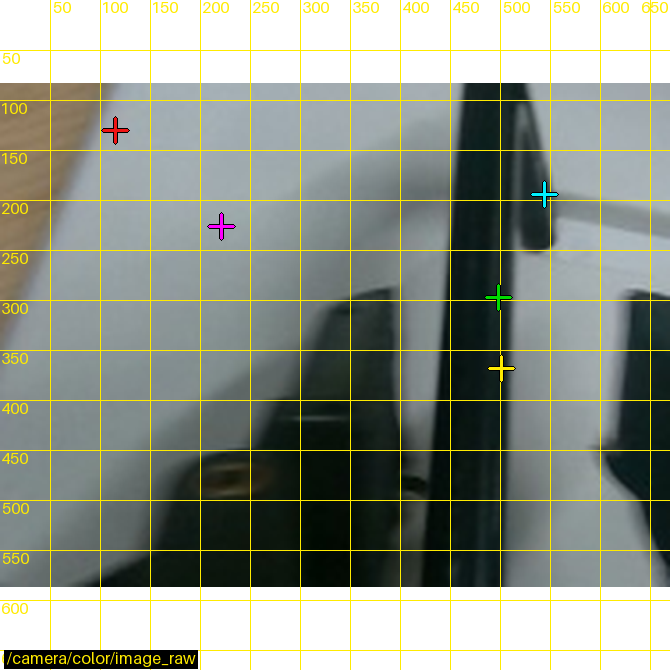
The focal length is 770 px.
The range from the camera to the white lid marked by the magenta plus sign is 14 cm.
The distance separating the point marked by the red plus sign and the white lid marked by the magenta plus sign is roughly 3 cm.
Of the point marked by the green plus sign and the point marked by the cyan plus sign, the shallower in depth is the point marked by the green plus sign.
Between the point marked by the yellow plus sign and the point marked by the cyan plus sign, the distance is 6 cm.
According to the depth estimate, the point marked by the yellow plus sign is 9 cm from the camera.
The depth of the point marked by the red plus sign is 15 cm.
